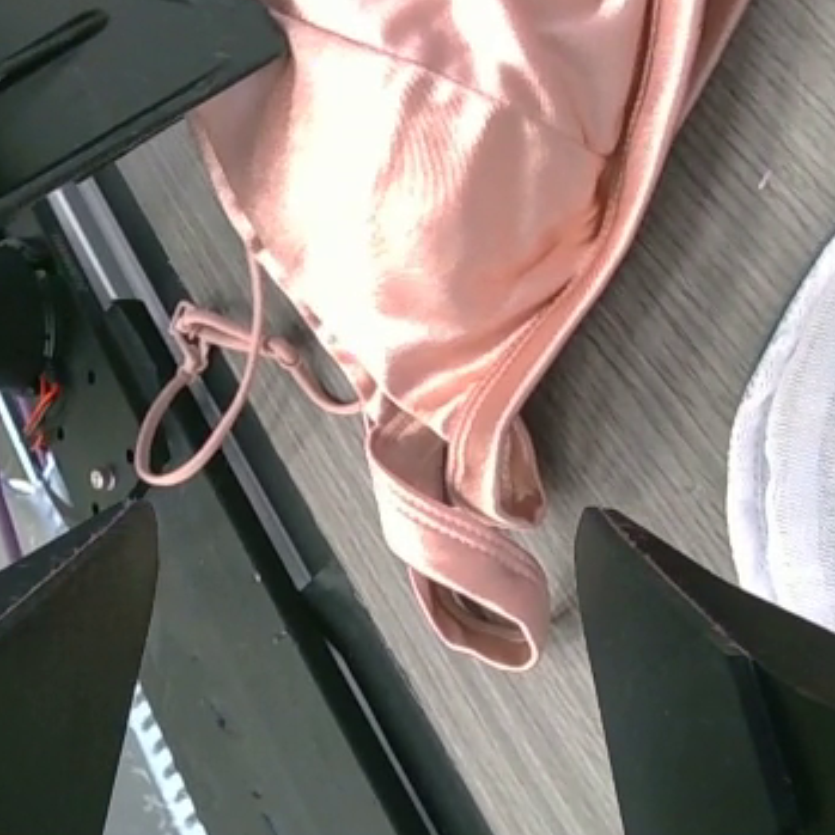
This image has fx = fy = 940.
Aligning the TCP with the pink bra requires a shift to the right.
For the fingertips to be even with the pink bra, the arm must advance 0.092m.
